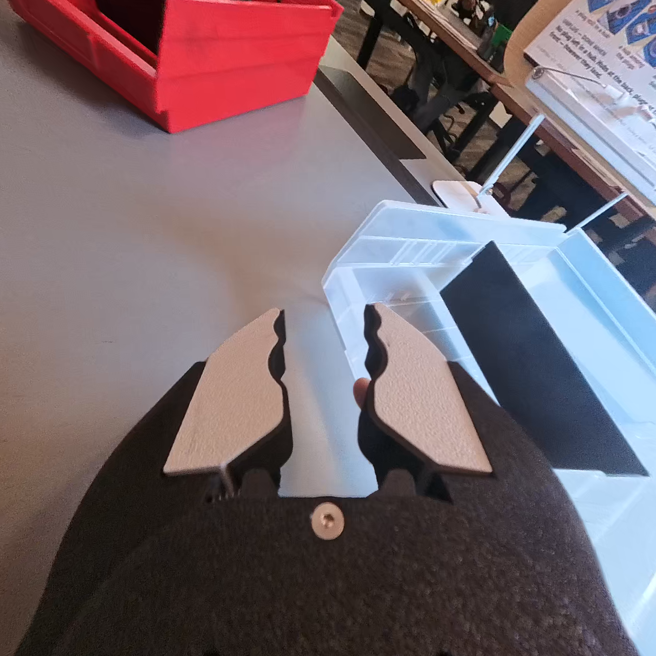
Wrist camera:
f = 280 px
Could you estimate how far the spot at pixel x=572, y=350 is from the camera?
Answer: 32.7 cm
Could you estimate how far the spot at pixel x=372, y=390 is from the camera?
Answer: 8.1 cm
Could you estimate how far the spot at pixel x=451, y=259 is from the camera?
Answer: 24.8 cm
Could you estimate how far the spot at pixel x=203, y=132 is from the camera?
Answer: 29.5 cm
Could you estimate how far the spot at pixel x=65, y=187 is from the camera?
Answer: 20.5 cm
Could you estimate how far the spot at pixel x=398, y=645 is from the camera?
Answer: 3.7 cm
